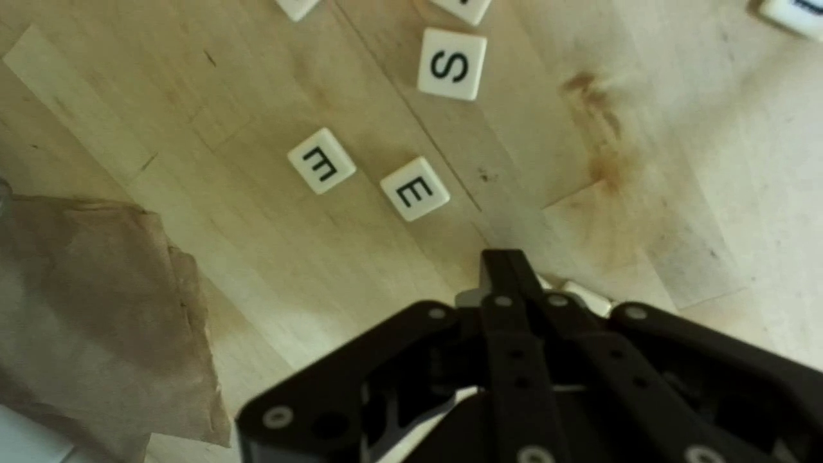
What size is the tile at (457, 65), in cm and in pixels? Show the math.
Physical size ≈ 1.9 cm
Edges: (421, 59), (481, 69)
Size in pixels = √((481 − 421)² + (69 − 59)²) = 61 px
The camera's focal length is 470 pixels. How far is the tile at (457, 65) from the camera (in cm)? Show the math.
Distance = focal length × physical size ÷ size in pixels = 470 × 1.9 ÷ 61 = 14.6 cm
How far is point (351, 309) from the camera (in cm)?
20.3
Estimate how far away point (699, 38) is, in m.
0.13
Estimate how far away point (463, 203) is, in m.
0.17
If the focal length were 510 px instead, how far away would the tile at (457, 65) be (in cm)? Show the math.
Distance = focal length × physical size ÷ size in pixels = 510 × 1.9 ÷ 61 = 15.9 cm
